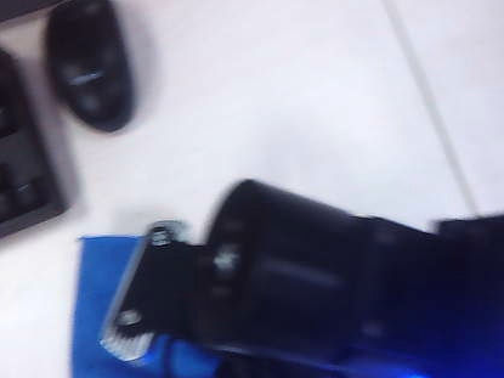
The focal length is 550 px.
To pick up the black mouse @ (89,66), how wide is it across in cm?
Close to 5.7 cm.

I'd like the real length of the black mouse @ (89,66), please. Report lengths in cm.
Looks like 10.2 cm.

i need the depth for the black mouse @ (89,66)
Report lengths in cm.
Somewhere near 39.5 cm.

